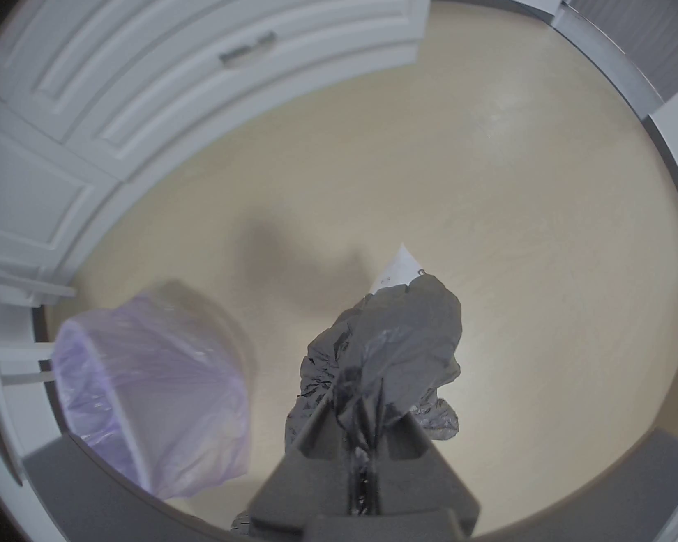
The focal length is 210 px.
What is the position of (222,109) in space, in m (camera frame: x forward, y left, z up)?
(0.359, 0.258, 0.342)

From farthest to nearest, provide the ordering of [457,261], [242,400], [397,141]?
1. [397,141]
2. [457,261]
3. [242,400]

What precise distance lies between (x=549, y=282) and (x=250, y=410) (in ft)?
2.04

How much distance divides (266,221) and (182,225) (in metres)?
0.21

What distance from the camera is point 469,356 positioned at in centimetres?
30.9

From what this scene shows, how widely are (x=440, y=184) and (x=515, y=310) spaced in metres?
0.27

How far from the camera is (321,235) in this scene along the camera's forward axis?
0.36m

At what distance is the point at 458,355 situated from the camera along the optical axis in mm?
312

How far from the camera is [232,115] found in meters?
0.39

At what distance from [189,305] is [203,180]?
0.875 ft

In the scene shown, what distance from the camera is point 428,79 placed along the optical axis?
1.291 feet

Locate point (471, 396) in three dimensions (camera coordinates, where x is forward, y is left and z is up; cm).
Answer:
(29.8, -22.6, -22.3)

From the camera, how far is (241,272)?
37.0cm

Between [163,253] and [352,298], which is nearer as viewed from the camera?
[352,298]

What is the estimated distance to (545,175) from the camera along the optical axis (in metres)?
0.33

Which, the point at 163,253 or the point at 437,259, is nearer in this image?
the point at 437,259

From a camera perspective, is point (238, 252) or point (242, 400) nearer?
point (242, 400)

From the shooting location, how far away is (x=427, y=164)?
1.187 ft

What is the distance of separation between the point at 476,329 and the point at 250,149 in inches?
22.37

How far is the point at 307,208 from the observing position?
14.67 inches

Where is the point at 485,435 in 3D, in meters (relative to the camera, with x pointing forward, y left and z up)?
(0.281, -0.267, -0.311)

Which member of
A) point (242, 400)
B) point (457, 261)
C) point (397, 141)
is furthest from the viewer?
point (397, 141)

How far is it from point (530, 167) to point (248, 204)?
2.025ft
